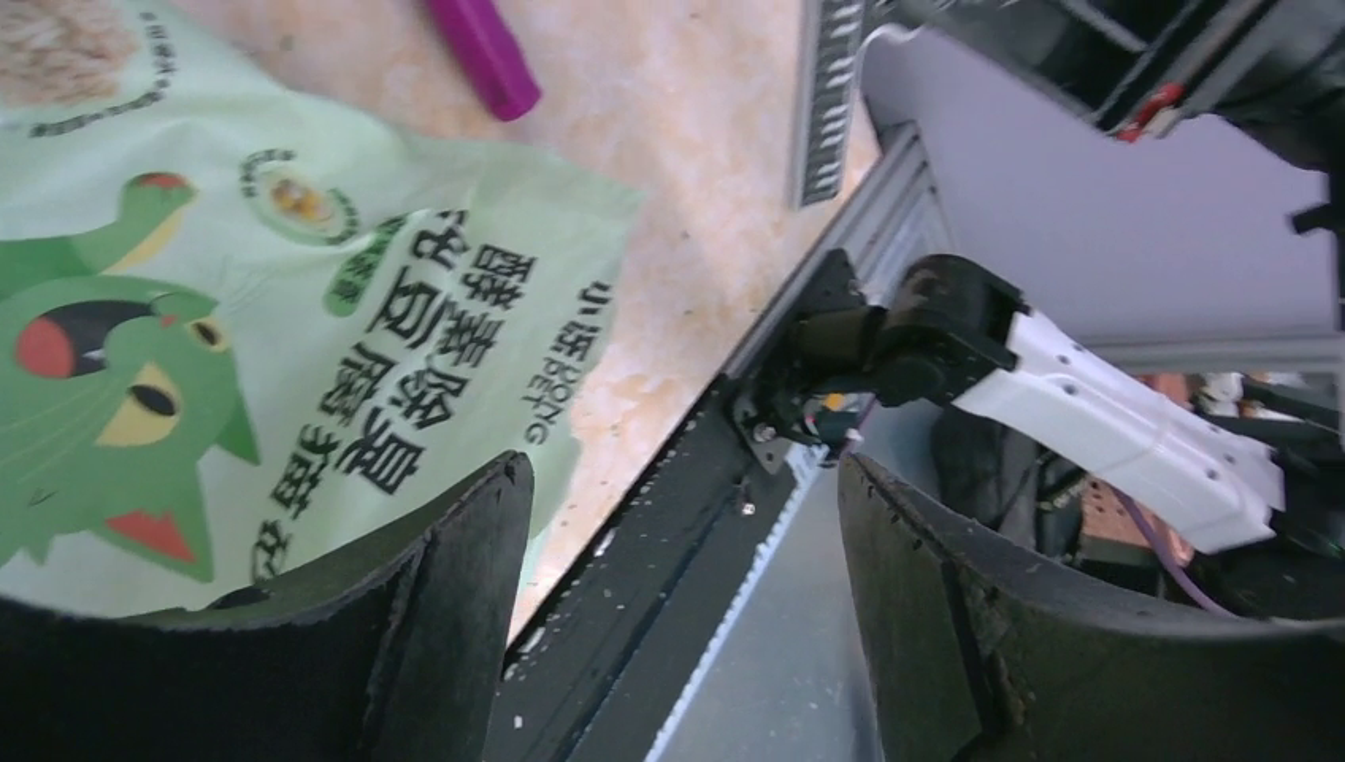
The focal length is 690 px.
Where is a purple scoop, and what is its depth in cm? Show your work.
Pixel: (482, 43)
Edges: (460, 66), (511, 36)
Apparent size = √((511 − 460)² + (66 − 36)²) = 59 px
Real size ≈ 2.7 cm
Depth = focal length × real size ÷ apparent size = 690 × 2.7 ÷ 59 = 31.6 cm
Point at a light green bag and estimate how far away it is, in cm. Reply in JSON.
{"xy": [305, 284], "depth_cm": 22.3}
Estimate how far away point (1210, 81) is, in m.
0.206
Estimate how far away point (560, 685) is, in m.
0.357
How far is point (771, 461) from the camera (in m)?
0.485
